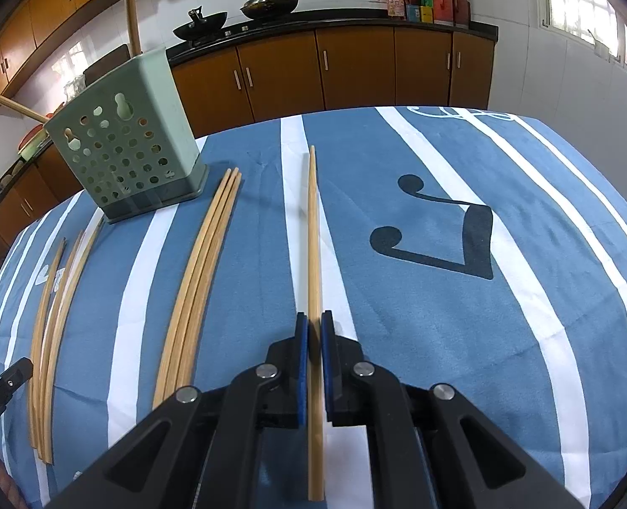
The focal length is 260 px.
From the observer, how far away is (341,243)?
0.165m

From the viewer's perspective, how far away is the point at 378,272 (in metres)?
0.147

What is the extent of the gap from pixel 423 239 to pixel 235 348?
0.133 metres

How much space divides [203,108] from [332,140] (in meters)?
1.186

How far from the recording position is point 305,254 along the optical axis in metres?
0.163

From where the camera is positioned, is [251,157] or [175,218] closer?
[175,218]

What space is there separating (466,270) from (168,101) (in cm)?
25.6

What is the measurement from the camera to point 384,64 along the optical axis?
106.3cm

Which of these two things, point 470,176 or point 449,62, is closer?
point 470,176

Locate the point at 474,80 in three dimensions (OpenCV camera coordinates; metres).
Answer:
(1.026, -1.113, 1.130)

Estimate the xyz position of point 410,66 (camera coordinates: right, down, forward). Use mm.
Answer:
(533, -1038, 1074)

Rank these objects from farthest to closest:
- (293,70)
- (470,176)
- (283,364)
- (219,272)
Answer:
(293,70) → (470,176) → (219,272) → (283,364)

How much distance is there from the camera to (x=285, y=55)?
3.182 ft

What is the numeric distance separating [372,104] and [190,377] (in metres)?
1.502

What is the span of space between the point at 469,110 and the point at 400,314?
38.0 cm

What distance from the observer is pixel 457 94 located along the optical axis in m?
1.205

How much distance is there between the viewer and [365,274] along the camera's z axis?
0.484ft

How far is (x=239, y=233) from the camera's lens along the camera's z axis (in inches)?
7.19

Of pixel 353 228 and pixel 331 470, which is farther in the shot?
pixel 353 228

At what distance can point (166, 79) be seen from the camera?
15.3 cm

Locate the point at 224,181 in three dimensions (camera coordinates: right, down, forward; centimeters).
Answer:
(-8.0, -6.6, 21.7)

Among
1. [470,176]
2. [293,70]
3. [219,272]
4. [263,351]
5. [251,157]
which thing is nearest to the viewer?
[263,351]

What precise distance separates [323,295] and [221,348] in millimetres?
64
